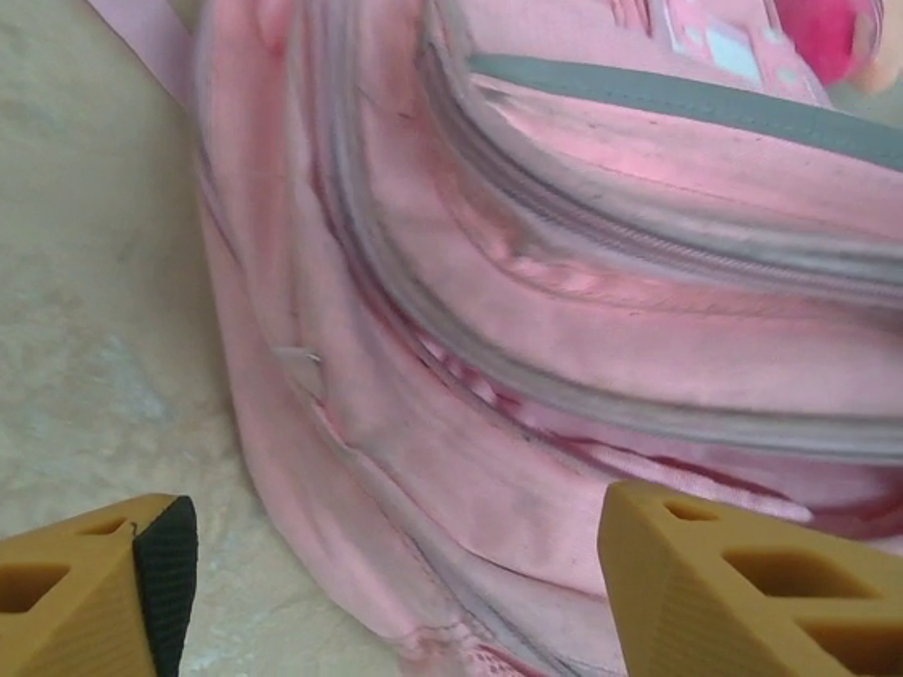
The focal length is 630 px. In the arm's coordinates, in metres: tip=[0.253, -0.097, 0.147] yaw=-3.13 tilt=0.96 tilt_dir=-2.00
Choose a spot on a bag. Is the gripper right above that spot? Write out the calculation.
Bag: pixel (553, 234)
Where the gripper would land: (175, 523)
Offset right in the picture ≈ 0.052 m
Offset up in the picture ≈ 0.064 m
Picture right, in the arm's axes = (cos(yaw), sin(yaw)) = (cos(-3.13), sin(-3.13)) = (-1.000, -0.012)
Picture up, in the arm's axes = (-sin(yaw), cos(yaw)) = (0.012, -1.000)
Move = offset right × picture right + offset up × picture up = 0.052 × (-1.000, -0.012) + 0.064 × (0.012, -1.000) = (-0.051, -0.065) m
Goal = tip + move = (0.253, -0.097) + (-0.051, -0.065) = (0.202, -0.162) m
Distance to move = √((-0.051)² + (-0.065)²) = 0.083 m
Lined up (within 0.02 m)? 0.083 ≥ 0.02, so no
